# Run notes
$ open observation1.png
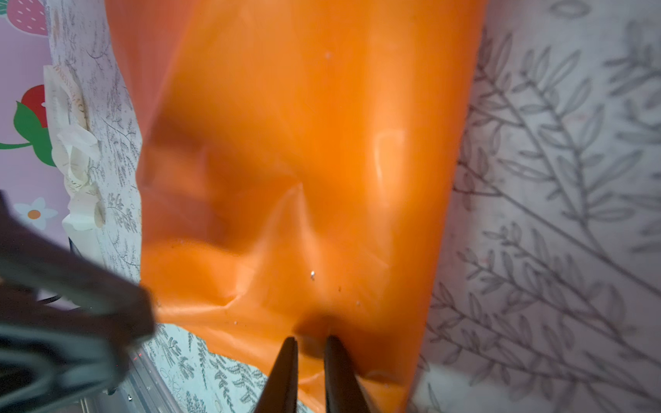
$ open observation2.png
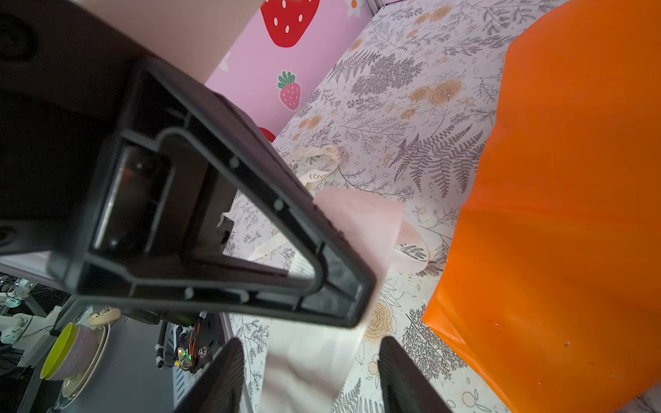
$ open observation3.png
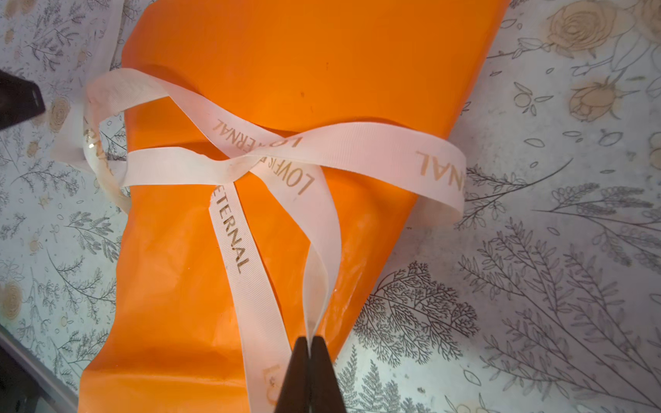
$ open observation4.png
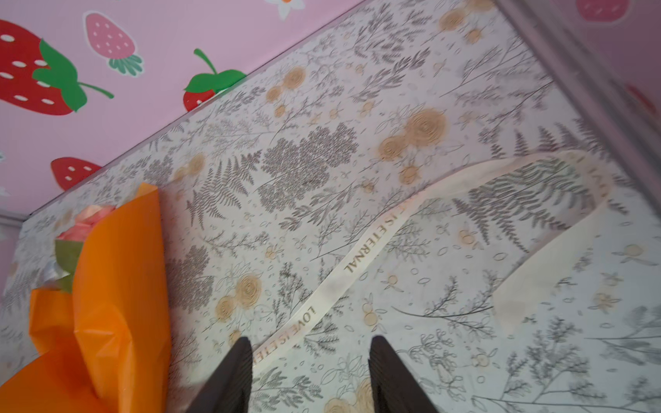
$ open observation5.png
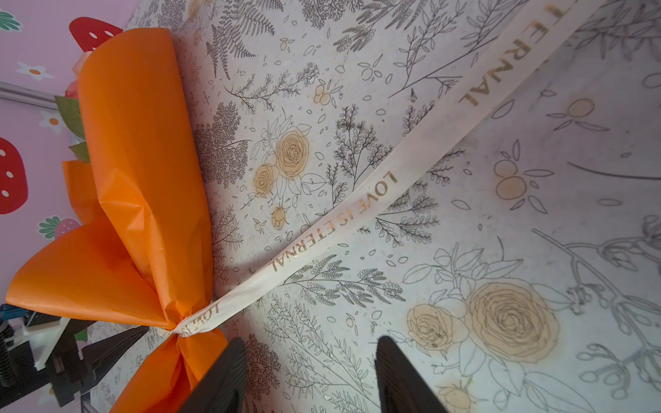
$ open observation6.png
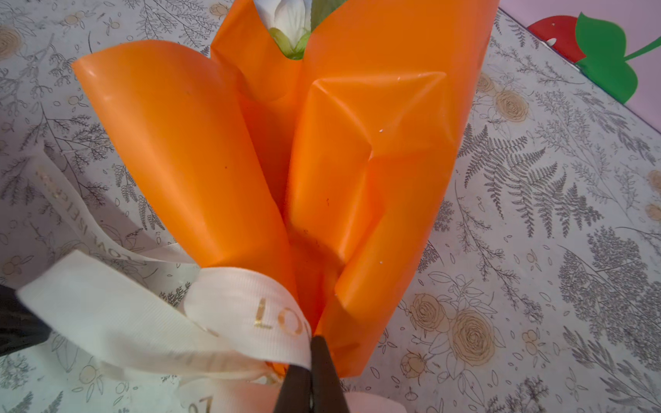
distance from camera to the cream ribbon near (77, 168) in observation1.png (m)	0.327
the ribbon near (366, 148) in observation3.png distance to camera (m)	0.125
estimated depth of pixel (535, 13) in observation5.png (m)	0.138
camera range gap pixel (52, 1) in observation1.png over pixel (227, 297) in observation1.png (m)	0.263
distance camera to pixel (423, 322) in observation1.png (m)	0.071
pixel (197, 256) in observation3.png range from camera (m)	0.168
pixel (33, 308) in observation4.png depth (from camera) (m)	0.324
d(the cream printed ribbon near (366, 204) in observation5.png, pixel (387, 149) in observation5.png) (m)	0.038
